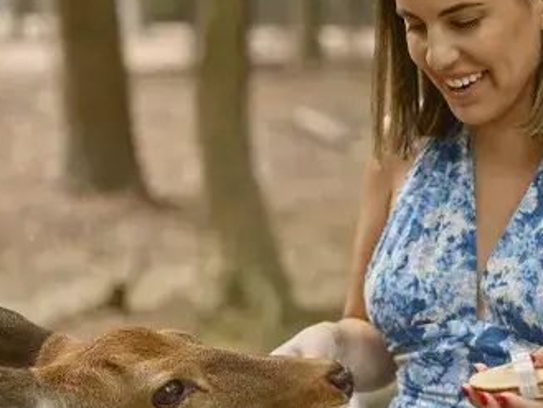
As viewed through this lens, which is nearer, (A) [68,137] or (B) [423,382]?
(B) [423,382]

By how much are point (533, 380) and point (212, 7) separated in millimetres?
6037

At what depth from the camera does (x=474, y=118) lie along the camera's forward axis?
2.14m

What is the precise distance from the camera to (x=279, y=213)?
39.4ft

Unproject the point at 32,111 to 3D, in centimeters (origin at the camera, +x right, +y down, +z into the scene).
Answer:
(-222, -86, 1540)

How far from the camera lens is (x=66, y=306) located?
861 centimetres

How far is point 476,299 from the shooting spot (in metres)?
2.17

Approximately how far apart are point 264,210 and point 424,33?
19.0 feet

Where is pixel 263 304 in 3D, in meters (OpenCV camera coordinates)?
(-0.04, 0.45, 7.48)

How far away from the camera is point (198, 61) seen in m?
7.92

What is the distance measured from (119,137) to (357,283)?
882cm

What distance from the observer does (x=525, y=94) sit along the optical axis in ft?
7.22

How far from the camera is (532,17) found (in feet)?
6.93

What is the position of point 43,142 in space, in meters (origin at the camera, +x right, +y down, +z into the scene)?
(-1.86, -0.50, 13.57)

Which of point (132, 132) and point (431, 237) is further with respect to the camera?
point (132, 132)

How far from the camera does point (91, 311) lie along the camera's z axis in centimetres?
843

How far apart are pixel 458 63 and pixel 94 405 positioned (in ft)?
2.21

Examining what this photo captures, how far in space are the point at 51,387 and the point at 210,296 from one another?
17.8 feet

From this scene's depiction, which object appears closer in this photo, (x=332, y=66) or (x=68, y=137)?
(x=68, y=137)

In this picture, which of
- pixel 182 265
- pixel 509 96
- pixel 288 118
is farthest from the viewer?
pixel 288 118

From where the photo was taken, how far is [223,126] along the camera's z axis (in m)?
7.94

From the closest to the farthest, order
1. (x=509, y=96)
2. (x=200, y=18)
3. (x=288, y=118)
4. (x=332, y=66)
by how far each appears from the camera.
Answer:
(x=509, y=96), (x=200, y=18), (x=288, y=118), (x=332, y=66)

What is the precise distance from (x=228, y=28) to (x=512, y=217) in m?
5.63
